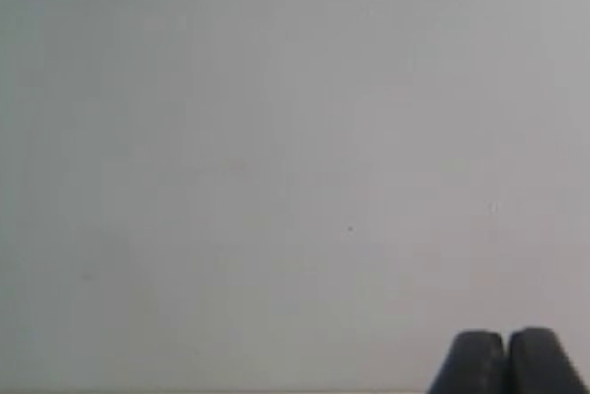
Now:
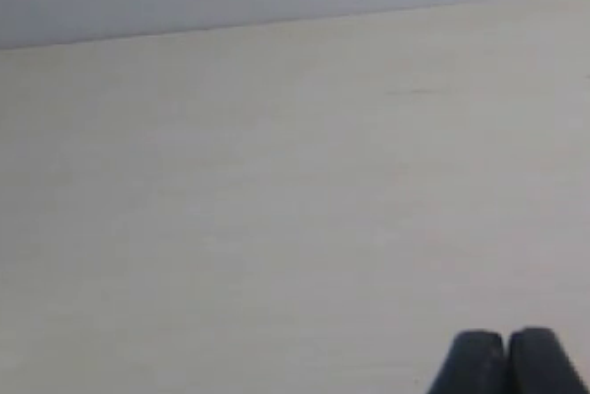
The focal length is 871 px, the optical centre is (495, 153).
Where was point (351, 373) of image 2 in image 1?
out of view
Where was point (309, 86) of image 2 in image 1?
out of view
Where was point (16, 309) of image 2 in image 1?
out of view
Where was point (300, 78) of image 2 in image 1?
out of view
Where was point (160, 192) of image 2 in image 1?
out of view
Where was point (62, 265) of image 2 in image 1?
out of view
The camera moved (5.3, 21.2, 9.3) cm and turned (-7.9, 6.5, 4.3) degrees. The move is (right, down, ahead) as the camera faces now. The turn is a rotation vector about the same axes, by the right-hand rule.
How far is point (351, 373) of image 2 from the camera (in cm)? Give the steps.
Match in image 1: out of view, so can't triangulate
Depth ≈ 36.7 cm
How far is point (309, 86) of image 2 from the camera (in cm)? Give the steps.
Match in image 1: out of view, so can't triangulate
Depth ≈ 58.9 cm
